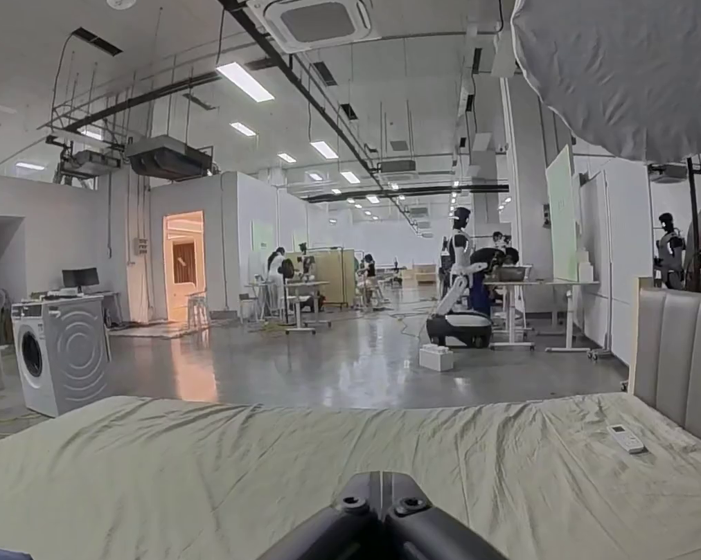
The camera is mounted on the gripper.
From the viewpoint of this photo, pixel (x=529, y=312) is 213.7 in away.
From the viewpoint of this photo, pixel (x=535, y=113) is 222.5 in away.
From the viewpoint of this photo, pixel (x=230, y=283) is 294.1 in away.
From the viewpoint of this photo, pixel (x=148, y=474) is 30.4 in away.
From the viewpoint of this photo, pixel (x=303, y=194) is 321.6 in away.
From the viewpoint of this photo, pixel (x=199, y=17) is 203.7 in away.
